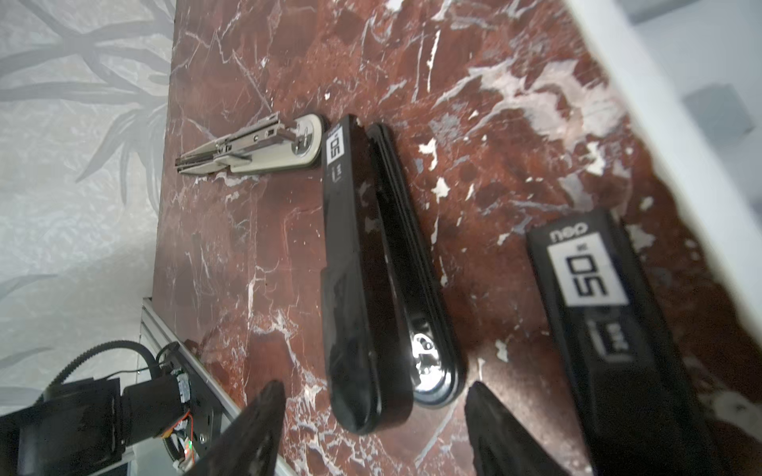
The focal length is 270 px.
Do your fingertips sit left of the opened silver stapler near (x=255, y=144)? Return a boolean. False
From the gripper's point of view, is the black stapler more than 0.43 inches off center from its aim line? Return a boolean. True
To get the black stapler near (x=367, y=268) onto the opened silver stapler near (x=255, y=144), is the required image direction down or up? up
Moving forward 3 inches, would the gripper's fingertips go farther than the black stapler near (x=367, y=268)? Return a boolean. True
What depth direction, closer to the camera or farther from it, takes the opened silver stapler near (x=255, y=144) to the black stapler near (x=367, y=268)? closer
